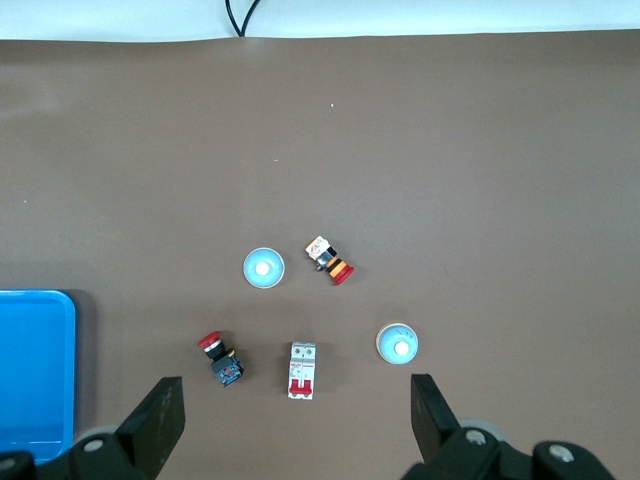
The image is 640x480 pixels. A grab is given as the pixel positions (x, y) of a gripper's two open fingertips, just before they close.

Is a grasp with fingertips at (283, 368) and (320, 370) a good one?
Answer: Yes

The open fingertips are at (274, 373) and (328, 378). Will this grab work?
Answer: Yes

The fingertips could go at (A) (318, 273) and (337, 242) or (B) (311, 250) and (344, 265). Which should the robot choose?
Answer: A

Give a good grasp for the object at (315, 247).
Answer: [[316, 272], [341, 247]]

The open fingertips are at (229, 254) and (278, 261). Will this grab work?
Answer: No

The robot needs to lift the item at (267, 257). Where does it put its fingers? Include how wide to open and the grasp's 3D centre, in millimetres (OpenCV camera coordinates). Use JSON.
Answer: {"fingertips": [[240, 267], [290, 267]], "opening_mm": 77, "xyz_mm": [-89, 40, 605]}

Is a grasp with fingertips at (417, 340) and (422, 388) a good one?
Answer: No

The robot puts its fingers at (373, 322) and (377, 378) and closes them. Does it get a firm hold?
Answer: No

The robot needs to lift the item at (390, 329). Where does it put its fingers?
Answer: [[377, 360], [415, 324]]

